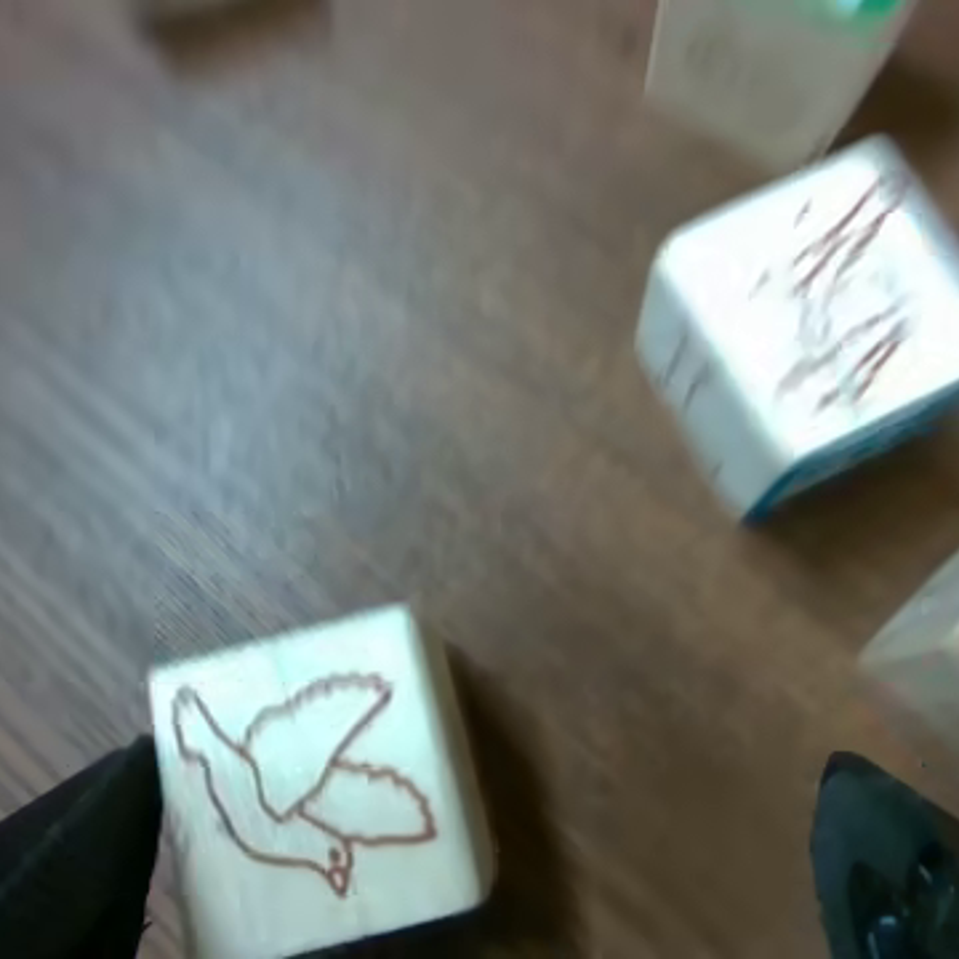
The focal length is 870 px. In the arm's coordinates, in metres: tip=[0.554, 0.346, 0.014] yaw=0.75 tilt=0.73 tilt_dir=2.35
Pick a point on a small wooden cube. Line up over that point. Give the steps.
Small wooden cube: at (315, 763)
Where the gripper would land: (485, 794)
Gap right in the picture ≈ -0.017 m
Gap up in the picture ≈ 0.004 m
Picture right, in the arm's axes = (cos(yaw), sin(yaw)) = (cos(0.75), sin(0.75)) = (0.732, 0.682)
Picture up, in the arm's axes = (-sin(yaw), cos(yaw)) = (-0.682, 0.732)
Move = gap right × picture right + gap up × picture up = -0.017 × (0.732, 0.682) + 0.004 × (-0.682, 0.732) = (-0.015, -0.009) m
New position = tip + move = (0.554, 0.346) + (-0.015, -0.009) = (0.539, 0.337) m
Length of the move = √((-0.015)² + (-0.009)²) = 0.017 m
Already lined up (within 0.02 m)? 0.017 < 0.02, so yes
